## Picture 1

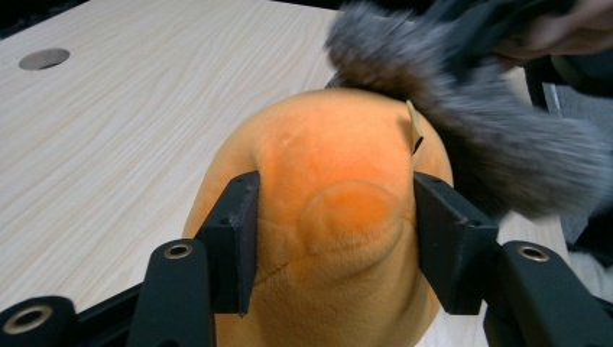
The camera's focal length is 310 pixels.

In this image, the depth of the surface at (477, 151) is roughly 13cm.
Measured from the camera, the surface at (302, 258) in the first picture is 8cm away.
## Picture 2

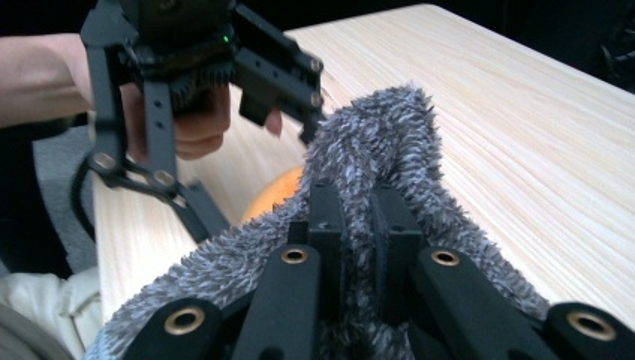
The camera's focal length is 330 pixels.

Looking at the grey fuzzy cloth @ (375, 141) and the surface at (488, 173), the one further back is the surface at (488, 173).
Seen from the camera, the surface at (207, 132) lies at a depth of 19cm.
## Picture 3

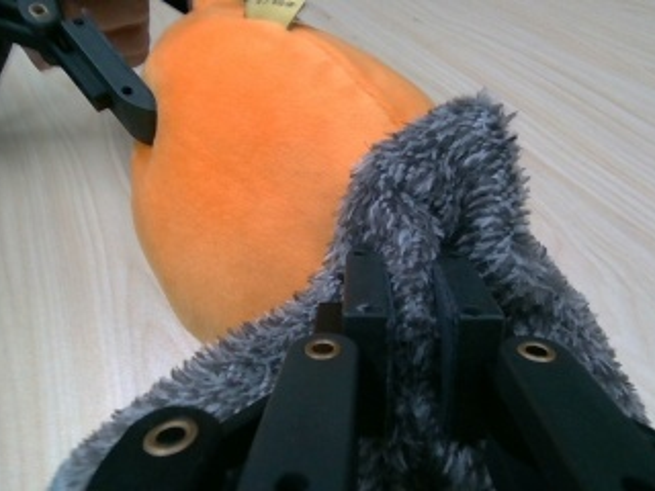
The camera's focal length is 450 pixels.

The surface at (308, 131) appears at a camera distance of 14cm.
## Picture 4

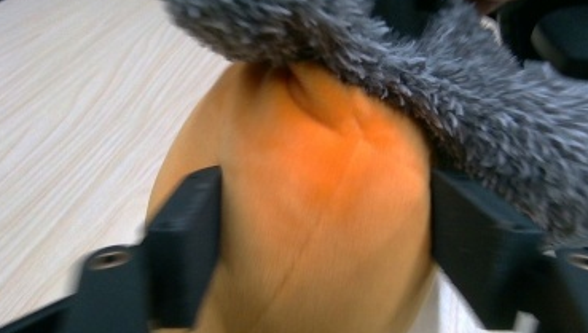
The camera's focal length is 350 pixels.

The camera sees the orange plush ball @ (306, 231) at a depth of 8cm.
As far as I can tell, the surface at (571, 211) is 9cm from the camera.
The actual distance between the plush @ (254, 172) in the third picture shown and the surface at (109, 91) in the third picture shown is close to 5cm.
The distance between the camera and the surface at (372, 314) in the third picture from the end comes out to 8cm.
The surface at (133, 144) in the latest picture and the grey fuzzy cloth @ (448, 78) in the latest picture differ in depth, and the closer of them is the grey fuzzy cloth @ (448, 78) in the latest picture.
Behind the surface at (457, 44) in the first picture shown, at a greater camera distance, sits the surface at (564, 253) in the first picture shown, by 7cm.
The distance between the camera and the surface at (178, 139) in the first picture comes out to 27cm.
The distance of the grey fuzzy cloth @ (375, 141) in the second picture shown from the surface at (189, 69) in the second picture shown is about 10cm.
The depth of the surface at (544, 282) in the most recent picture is 6cm.
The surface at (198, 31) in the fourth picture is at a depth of 9cm.
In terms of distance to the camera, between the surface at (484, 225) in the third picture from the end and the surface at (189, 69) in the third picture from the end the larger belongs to the surface at (484, 225) in the third picture from the end.
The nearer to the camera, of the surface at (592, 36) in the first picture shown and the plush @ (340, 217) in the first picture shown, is the plush @ (340, 217) in the first picture shown.
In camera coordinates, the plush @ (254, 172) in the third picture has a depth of 15cm.
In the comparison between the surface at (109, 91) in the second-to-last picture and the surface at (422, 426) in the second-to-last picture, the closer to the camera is the surface at (422, 426) in the second-to-last picture.
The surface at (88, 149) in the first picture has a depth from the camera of 26cm.
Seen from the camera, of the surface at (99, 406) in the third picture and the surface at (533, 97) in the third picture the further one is the surface at (533, 97) in the third picture.
